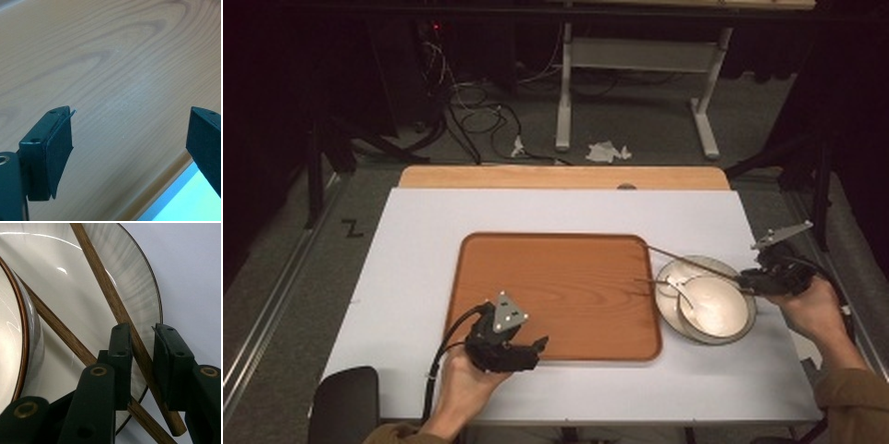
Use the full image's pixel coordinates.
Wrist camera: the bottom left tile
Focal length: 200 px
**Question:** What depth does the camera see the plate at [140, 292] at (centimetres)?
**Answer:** 12.8 centimetres.

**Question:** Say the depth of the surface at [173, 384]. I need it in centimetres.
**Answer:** 7.5 centimetres.

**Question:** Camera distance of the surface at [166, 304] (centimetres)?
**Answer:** 15.2 centimetres.

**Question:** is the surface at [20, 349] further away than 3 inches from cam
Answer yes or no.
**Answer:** Yes.

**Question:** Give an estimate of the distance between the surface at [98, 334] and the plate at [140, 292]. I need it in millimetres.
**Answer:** 41 millimetres.

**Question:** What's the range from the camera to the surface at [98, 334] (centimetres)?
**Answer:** 14.0 centimetres.

